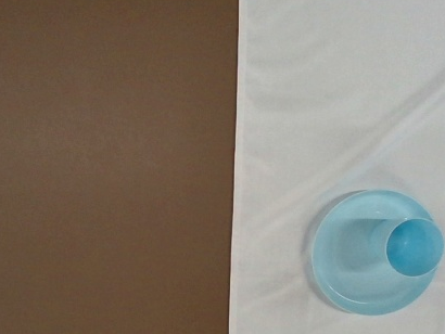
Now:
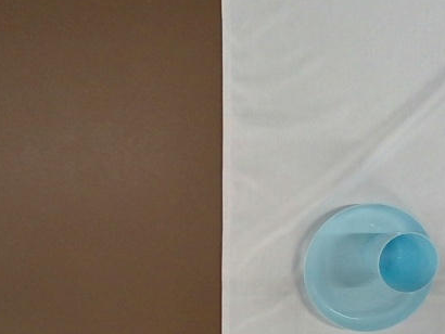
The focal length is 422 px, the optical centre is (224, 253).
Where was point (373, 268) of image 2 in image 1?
[380, 253]
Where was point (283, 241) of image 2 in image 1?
[292, 224]
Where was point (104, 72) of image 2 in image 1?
[121, 52]
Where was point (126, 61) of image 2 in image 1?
[143, 41]
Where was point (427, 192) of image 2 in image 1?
[434, 180]
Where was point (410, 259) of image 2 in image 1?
[416, 245]
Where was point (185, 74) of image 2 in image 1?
[200, 56]
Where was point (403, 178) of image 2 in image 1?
[411, 165]
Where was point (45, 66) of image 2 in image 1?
[62, 44]
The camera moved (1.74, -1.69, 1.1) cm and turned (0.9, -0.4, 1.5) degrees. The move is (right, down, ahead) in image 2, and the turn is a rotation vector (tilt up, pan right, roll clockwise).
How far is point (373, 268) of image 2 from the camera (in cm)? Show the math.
In image 1: (380, 253)
Lens distortion: small
With the camera's turn undone = (380, 253) rotated by (-0.9, 0.4, -1.5) degrees = (383, 256)
Disparity in y = 256 - 268 = -12 px
Pixels from centre = 256 - 253 = 3 px
Depth = (focal length * move down - pixels from centre * move ahead) / disparity = (422 * (-1.69) - 3 * 1.1) / (-12) = (-713.18 - 3.3) / (-12) = -716.48 / (-12) = 59.7 cm
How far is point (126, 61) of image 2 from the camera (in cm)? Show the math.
In image 1: (143, 41)
Lens distortion: small
With the camera's turn undone = (143, 41) rotated by (-0.9, 0.4, -1.5) degrees = (141, 52)
Disparity in x = 141 - 126 = 15 px
Pixels from centre = 141 - 224 = -83 px
Depth = (focal length * move right - pixels from centre * move ahead) / disparity = (422 * 1.74 - (-83) * 1.1) / 15 = (734.28 - (-91.3)) / 15 = 825.58 / 15 = 55.0 cm
